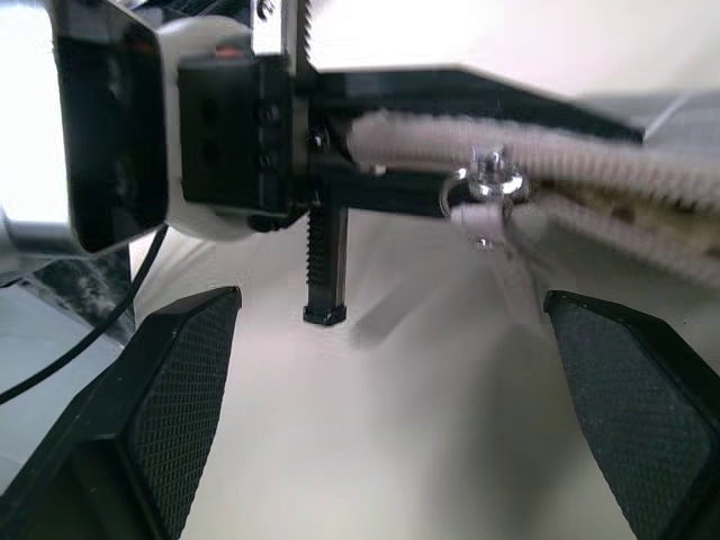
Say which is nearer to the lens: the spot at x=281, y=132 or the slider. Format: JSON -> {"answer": "slider"}
